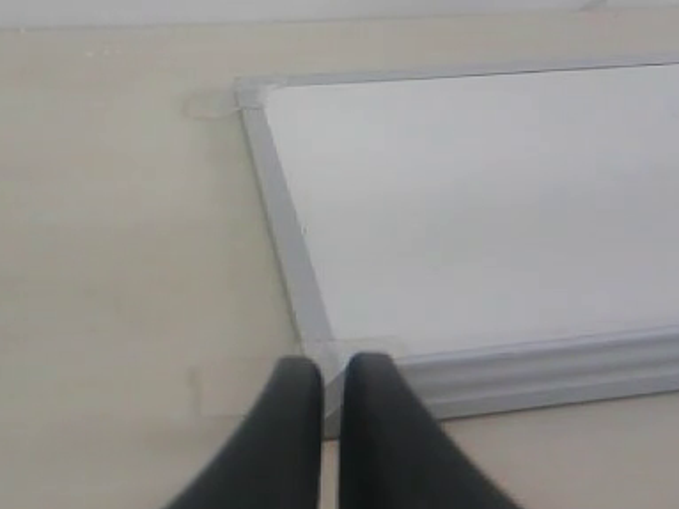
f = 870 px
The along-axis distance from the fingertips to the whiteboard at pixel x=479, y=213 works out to 31.9 cm.
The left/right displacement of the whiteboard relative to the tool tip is 7.1 cm right.
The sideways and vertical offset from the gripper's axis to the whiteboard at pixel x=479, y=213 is 7.1 cm right and 7.8 cm down.
